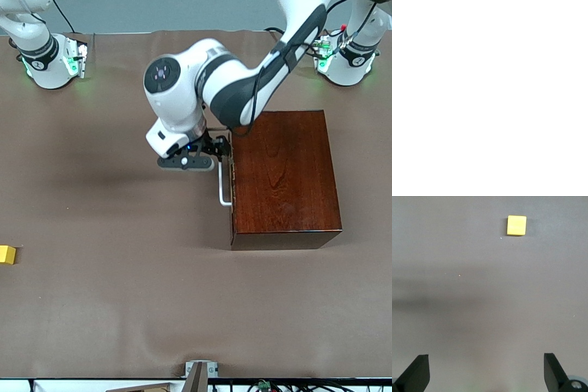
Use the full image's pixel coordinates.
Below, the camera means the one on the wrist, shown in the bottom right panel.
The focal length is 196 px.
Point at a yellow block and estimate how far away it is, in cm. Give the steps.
Location: (517, 225)
Edge pixels: (515, 235), (517, 215)
Size in pixels = √((517 - 515)² + (235 - 215)²) = 20 px
Real size ≈ 5.4 cm
Depth = focal length · real size / size in pixels = 196 · 5.4 / 20 = 52.9 cm
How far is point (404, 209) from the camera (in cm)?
57.2
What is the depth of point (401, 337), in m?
0.66
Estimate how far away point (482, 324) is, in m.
0.64
